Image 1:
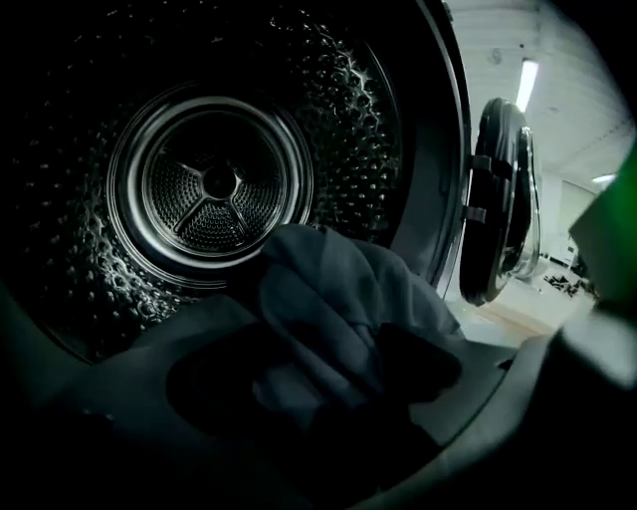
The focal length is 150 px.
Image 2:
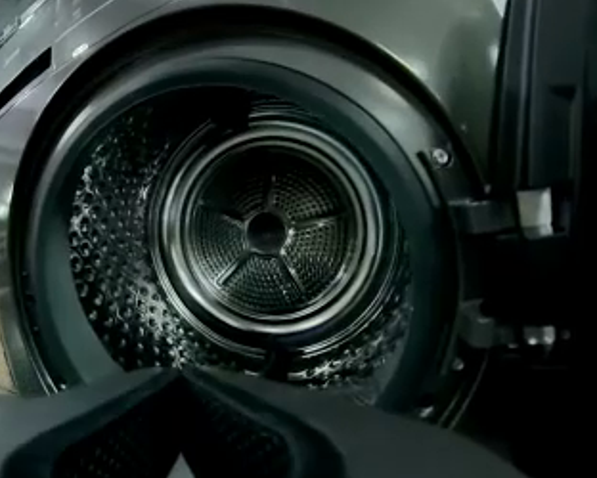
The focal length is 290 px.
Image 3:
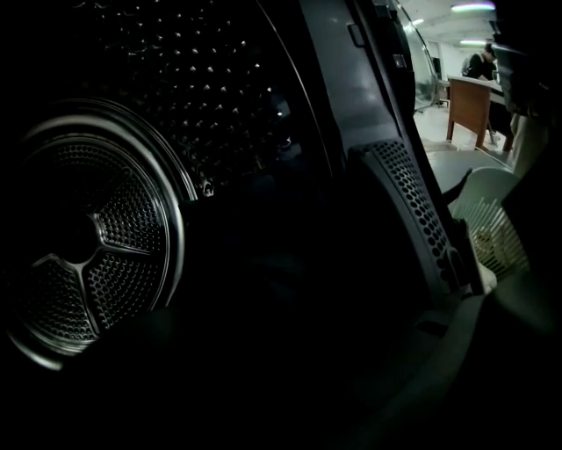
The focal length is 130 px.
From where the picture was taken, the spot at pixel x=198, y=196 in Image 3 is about 320 mm away.
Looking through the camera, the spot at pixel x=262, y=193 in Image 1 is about 439 mm away.
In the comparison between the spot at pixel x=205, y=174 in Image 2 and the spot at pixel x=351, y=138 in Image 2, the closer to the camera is the spot at pixel x=351, y=138 in Image 2.
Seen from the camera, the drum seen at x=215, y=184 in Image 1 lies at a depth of 341 mm.
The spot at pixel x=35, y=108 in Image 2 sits 194 mm from the camera.
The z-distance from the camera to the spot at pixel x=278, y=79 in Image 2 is 201 mm.
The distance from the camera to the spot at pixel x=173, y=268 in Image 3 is 254 mm.
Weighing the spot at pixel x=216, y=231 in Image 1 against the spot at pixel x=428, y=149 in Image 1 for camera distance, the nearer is the spot at pixel x=428, y=149 in Image 1.
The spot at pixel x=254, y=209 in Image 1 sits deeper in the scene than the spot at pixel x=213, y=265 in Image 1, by 57 mm.
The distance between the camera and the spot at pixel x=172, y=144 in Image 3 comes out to 243 mm.
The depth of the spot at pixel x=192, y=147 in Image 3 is 251 mm.
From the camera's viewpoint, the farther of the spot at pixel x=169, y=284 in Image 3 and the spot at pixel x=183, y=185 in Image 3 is the spot at pixel x=183, y=185 in Image 3.
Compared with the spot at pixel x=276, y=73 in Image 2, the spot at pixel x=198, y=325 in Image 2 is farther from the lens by 481 mm.
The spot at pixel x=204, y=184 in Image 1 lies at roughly 323 mm from the camera.
